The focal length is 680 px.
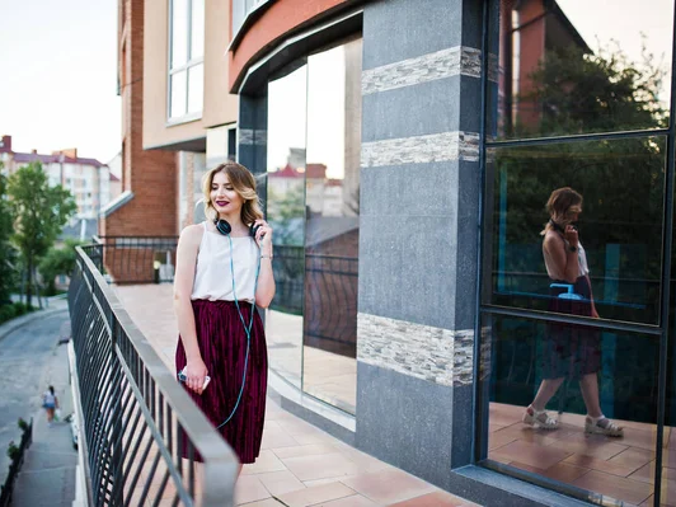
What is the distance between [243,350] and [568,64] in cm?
507

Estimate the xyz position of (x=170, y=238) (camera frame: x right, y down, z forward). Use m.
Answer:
(-5.04, -0.46, 20.65)

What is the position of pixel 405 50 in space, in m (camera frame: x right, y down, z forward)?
(0.46, -1.37, 4.59)

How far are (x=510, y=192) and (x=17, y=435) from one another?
3170 centimetres

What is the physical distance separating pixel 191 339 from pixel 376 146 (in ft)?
7.36

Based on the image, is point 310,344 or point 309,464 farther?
point 310,344

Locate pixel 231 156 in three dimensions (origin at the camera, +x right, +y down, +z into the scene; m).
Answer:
(-1.44, -1.31, 9.28)

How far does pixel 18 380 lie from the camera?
39.1m

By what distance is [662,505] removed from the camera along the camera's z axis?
3.53 meters

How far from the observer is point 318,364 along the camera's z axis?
6516 mm

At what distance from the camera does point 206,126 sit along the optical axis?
9830 millimetres

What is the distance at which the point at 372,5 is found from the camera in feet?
16.1

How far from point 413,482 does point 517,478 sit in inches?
26.8

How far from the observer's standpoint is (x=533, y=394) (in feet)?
14.1

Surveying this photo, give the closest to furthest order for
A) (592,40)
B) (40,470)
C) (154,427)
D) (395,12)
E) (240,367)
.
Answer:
(154,427) → (240,367) → (395,12) → (592,40) → (40,470)

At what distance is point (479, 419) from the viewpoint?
434 cm

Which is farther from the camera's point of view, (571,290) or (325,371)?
(325,371)

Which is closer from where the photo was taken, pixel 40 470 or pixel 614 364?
pixel 614 364

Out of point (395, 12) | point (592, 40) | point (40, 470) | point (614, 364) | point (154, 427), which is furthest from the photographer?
point (40, 470)

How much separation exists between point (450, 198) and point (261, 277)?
1.43 m

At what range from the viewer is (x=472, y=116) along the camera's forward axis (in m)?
4.24

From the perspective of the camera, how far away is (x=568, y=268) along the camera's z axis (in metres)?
4.21

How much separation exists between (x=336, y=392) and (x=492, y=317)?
2.13 m
